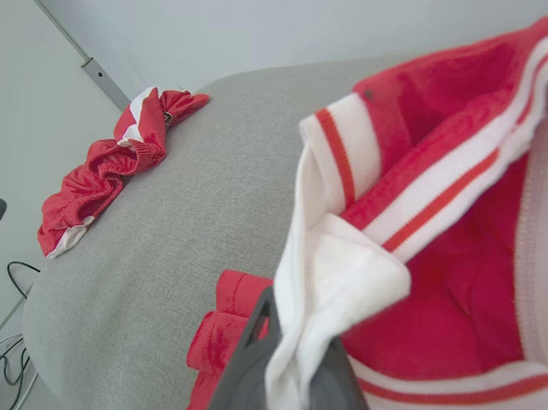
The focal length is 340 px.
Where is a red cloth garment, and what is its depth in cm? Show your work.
Location: (121, 157)
Edges: (41, 245), (183, 91)
Size in the image = sqrt((183 - 41)**2 + (245 - 91)**2) = 209 px
True size ~ 27.6 cm
Depth = focal length * true size / size in the image = 340 * 27.6 / 209 = 44.9 cm
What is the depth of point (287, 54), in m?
0.739
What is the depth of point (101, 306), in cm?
33.0
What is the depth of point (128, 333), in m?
0.294
